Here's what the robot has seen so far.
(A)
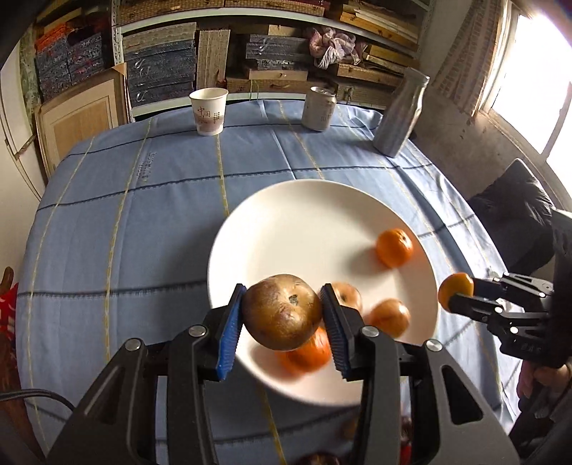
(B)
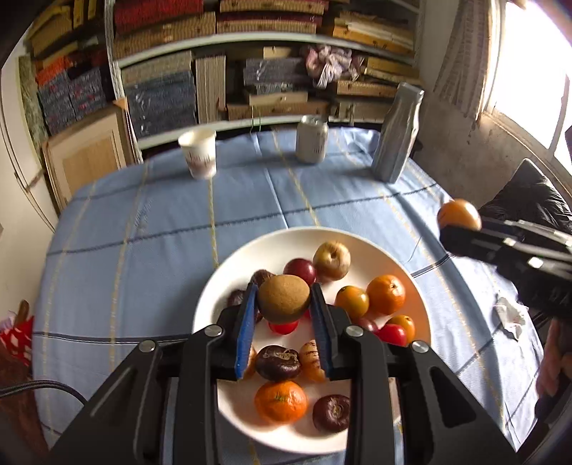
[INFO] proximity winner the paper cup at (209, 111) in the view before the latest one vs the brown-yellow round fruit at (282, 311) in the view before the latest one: the brown-yellow round fruit
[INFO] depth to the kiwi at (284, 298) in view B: 4.2 inches
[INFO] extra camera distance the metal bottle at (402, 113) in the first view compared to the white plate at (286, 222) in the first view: 3.5 inches
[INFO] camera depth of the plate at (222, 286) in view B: 8.9 inches
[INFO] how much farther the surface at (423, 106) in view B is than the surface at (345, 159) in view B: 27.2 inches
